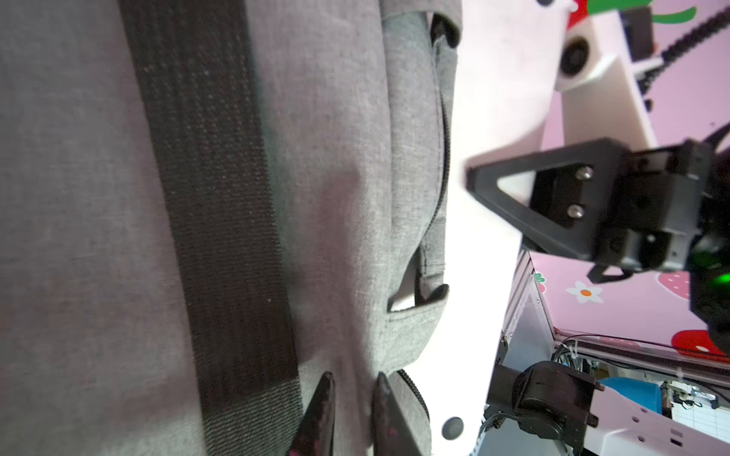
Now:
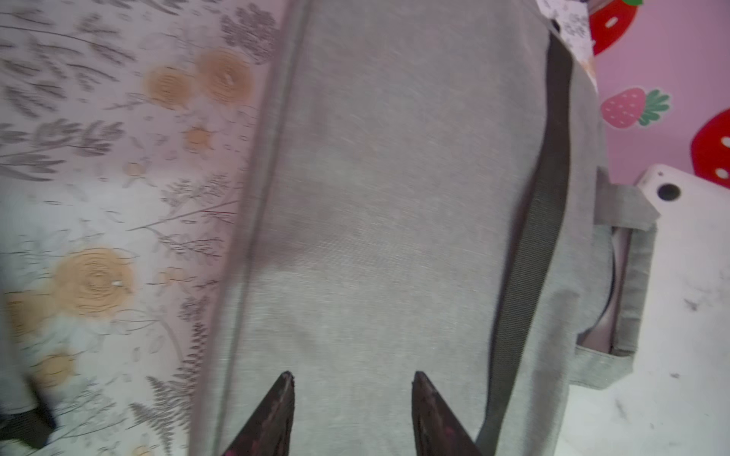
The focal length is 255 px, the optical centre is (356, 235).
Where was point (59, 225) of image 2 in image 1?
out of view
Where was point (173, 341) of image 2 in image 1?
out of view
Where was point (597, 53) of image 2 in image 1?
out of view
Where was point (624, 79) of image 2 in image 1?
out of view
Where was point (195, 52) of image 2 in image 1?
out of view
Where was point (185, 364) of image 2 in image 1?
out of view
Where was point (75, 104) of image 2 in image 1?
out of view
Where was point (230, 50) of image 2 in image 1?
out of view
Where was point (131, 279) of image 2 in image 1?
out of view
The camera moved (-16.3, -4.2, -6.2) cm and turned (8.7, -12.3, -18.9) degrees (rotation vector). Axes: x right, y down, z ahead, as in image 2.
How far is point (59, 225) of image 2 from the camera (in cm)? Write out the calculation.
Same point in image 1: out of view, so can't triangulate
Depth by eye ≈ 16.5 cm
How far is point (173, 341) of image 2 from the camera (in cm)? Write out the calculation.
Same point in image 1: out of view, so can't triangulate
Depth by eye ≈ 18.9 cm
